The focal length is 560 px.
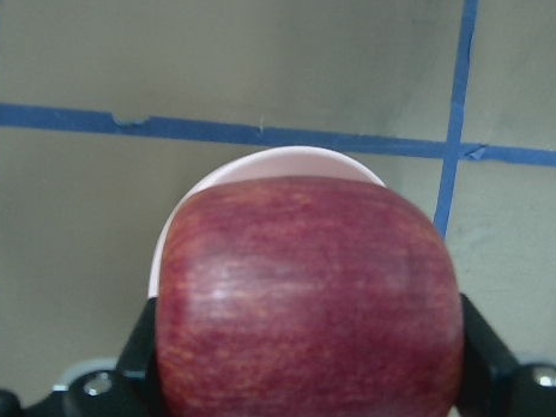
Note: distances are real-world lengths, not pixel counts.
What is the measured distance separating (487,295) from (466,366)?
23.6 centimetres

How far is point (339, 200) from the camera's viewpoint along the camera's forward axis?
0.137 meters

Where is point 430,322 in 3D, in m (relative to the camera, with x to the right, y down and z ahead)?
(0.033, 0.025, 0.125)

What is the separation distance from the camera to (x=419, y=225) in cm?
14.1

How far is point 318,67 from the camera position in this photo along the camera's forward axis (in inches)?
11.14

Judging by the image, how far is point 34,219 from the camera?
24.7 centimetres

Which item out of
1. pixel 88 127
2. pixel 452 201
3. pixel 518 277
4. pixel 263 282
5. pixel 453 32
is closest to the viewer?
pixel 263 282

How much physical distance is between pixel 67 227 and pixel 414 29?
203 mm

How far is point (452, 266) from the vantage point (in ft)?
0.471

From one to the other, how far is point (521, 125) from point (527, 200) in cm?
4.8

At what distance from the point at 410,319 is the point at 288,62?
183 mm

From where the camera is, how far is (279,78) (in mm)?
277

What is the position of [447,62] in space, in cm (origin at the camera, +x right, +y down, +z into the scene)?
(9.4, -8.1, 31.0)

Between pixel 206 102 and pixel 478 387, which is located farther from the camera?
pixel 206 102

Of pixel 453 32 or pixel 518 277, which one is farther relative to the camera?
pixel 518 277

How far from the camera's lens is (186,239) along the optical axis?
131mm

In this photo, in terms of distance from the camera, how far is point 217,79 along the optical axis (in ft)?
0.870

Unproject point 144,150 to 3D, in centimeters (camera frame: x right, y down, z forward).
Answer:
(-6.2, -2.7, 25.9)

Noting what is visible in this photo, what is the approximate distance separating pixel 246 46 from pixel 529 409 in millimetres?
211

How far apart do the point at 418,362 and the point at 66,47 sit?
0.197 m

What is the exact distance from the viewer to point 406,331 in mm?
121

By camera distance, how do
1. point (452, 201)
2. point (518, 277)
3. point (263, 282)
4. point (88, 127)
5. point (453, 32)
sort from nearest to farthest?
1. point (263, 282)
2. point (88, 127)
3. point (453, 32)
4. point (452, 201)
5. point (518, 277)

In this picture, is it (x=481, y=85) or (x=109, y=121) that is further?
(x=481, y=85)
